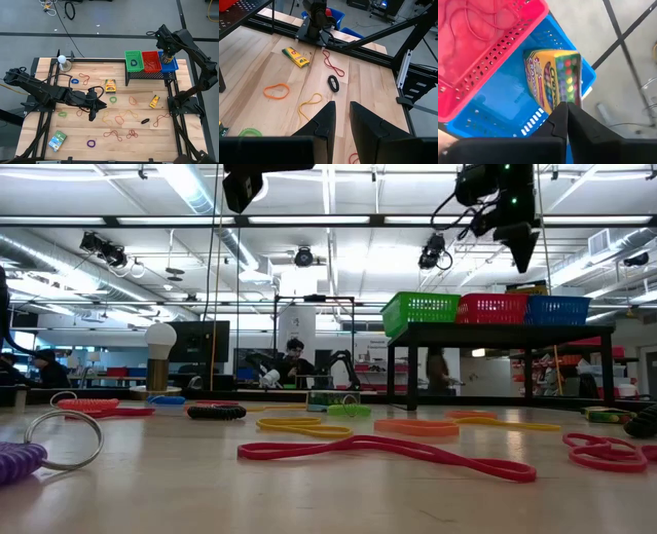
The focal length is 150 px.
- How far must the jaws travel forward to reach the level of the red basket at (463, 39)? Measure in cm.
- 8.3cm
- How big a vertical shift, in the gripper's frame, aims the gripper at the red basket at (463, 39)? Measure in cm.
- up: 4.1cm
- Does the end effector have to travel left to line up with the red basket at (463, 39)? Yes or no?
- yes
